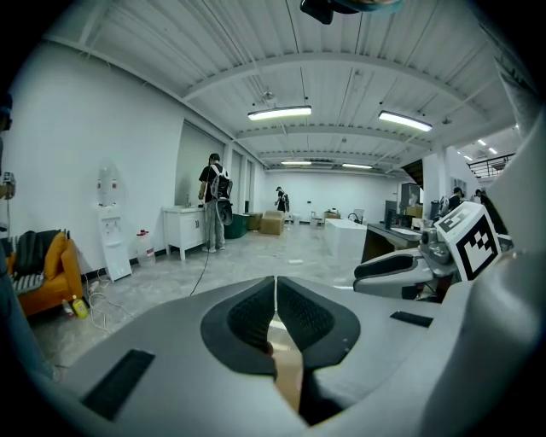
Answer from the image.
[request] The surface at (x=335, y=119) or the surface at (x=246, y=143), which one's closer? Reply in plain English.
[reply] Should be the surface at (x=335, y=119).
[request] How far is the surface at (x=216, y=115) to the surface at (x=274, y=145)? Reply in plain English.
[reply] They're about 2.24 metres apart.
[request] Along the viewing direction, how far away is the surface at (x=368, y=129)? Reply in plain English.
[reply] I'd estimate 2.43 metres.
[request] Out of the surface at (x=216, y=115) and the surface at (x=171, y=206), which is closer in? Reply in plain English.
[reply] The surface at (x=171, y=206) is the nearer one.
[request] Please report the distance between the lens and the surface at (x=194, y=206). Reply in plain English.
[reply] 2.25 metres from the camera.
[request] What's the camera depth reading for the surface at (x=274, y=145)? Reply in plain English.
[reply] I'd estimate 4.16 metres.
